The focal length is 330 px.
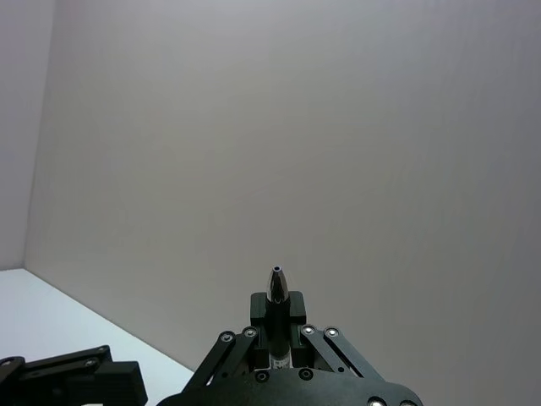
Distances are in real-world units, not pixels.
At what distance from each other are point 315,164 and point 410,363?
9.59 inches

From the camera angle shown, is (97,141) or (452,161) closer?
(452,161)

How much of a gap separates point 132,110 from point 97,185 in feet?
0.53

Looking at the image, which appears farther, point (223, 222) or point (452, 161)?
point (223, 222)

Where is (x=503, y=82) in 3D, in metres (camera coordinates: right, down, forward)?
(0.219, -0.113, 0.307)

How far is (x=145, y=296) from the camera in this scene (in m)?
0.56

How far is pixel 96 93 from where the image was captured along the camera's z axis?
618mm

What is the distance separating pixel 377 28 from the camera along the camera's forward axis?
0.36 metres

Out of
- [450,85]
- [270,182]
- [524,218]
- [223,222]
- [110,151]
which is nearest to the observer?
[524,218]

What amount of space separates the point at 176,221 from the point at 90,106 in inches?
12.12

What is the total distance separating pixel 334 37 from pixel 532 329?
36.1 centimetres

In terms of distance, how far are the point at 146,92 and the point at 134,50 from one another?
0.08 meters

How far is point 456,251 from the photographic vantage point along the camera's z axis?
12.98 inches

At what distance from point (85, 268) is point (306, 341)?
2.055 feet

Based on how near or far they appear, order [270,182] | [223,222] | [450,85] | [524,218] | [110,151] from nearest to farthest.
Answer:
[524,218] → [450,85] → [270,182] → [223,222] → [110,151]

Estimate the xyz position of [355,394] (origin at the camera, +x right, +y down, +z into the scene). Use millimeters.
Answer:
(25, 56, 97)

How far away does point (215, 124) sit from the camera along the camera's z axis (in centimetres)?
48.0

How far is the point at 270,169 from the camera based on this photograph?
43.9 centimetres

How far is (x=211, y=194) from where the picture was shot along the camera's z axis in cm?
48.8

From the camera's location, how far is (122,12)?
22.62 inches

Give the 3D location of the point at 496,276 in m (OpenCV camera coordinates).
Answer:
(0.216, 0.069, 0.312)

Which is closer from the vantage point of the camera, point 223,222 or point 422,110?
point 422,110

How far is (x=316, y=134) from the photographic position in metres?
0.41
